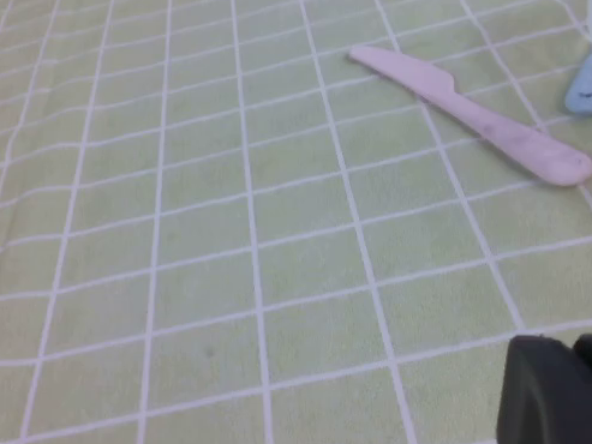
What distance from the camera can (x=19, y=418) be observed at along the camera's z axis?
305 millimetres

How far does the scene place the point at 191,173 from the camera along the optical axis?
0.410 meters

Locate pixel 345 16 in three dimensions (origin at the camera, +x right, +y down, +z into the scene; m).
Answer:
(0.034, -0.142, 0.509)

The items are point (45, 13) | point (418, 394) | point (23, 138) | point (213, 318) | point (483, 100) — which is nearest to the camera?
point (418, 394)

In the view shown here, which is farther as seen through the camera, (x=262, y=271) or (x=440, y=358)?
(x=262, y=271)

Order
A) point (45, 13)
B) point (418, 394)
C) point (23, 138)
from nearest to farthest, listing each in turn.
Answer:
point (418, 394)
point (23, 138)
point (45, 13)

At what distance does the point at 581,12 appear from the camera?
1.444 feet

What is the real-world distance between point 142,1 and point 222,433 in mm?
441

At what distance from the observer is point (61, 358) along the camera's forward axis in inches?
12.81

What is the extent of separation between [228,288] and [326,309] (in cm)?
5.0

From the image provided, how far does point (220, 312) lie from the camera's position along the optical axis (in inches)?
12.75

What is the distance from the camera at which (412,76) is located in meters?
0.428

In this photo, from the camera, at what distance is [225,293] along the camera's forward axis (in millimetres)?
332

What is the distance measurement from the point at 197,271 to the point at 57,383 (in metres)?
0.079

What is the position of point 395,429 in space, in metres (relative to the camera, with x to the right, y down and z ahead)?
(0.036, 0.074, 0.260)

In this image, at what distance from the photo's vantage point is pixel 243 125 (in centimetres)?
43.5

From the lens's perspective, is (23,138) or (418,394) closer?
(418,394)

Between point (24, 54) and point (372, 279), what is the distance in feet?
1.319

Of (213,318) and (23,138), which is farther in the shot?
(23,138)

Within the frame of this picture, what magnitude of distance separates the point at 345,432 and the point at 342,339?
1.70 inches

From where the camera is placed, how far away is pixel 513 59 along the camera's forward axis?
16.52 inches

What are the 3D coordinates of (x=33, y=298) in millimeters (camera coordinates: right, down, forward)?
(-130, 38, 361)

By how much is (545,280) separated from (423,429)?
8.3 cm
